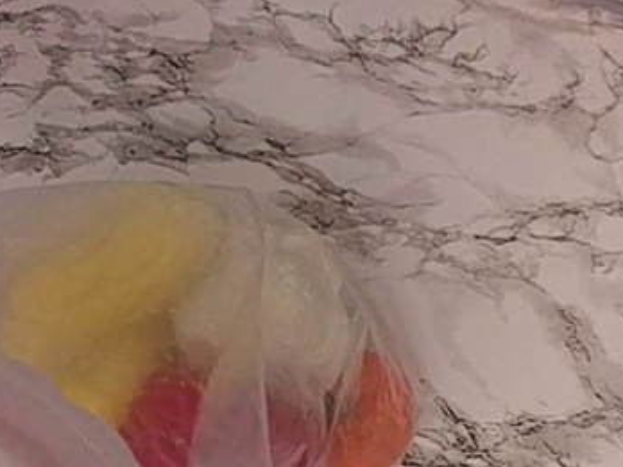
Compute the depth of the point at <149, 18> in camera coordinates. Answer: Roughly 0.431 m.
Is distance camera to the point at <475, 353> smaller than 0.15 m? Answer: nope
Taking depth into account, what's the distance between the point at <475, 353> and the point at <378, 163>? Answer: 0.138 m or so.
From where this photo was taken, how far away is the point at <527, 392>? Answer: Maybe 0.371 m.
What's the z-distance of the point at <349, 54> from the camera? Answer: 0.432 m.
Where along the depth axis is the point at <384, 118>, counting from the camera? Answer: 0.418 m or so.
distance from camera to the point at <378, 163>? Answer: 0.408 m.
How far is the point at <174, 165> from me, looking through this camera? Answer: About 0.398 m.
